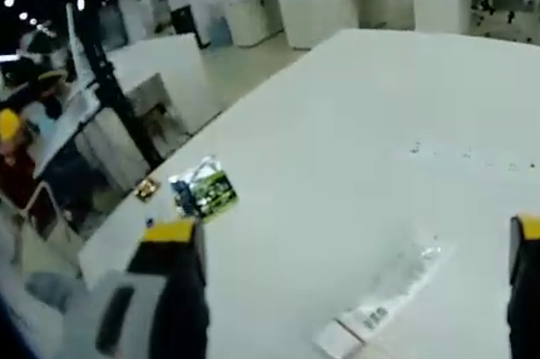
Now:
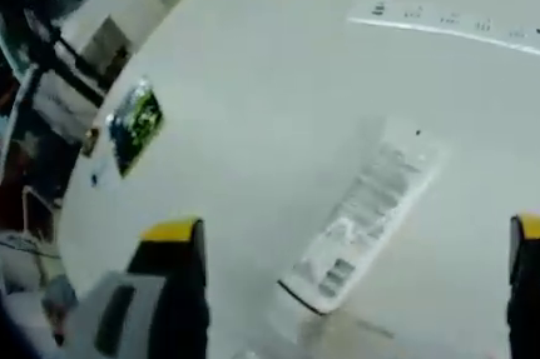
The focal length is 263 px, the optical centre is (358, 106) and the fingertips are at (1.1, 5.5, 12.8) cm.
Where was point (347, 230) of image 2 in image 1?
[384, 290]
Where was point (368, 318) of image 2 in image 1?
[392, 351]
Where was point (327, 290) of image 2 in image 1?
[369, 325]
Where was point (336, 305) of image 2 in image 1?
[372, 335]
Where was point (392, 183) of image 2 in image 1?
[415, 266]
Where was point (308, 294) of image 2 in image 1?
[355, 326]
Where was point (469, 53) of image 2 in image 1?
[478, 183]
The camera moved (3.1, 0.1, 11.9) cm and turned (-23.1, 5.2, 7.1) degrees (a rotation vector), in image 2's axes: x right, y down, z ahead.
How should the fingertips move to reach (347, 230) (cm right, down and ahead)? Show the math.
Match in image 1: (384, 290)
Lens distortion: too large to triangulate
Depth by eye ≈ 17.9 cm
Right of the camera ≈ -0.8 cm
Down from the camera ≈ 9.2 cm
Offset = (right, down, depth) - fingertips = (-0.8, 9.2, 17.9) - (1.1, 5.5, 12.8) = (-1.9, 3.7, 5.1) cm
If I closed now, would that point be between the fingertips? no
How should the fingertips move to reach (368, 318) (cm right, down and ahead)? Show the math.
Match in image 1: (392, 351)
Lens distortion: too large to triangulate
Depth by eye ≈ 14.1 cm
Right of the camera ≈ 0.8 cm
Down from the camera ≈ 15.1 cm
Offset = (right, down, depth) - fingertips = (0.8, 15.1, 14.1) - (1.1, 5.5, 12.8) = (-0.3, 9.6, 1.3) cm
If I closed now, would that point be between the fingertips? no
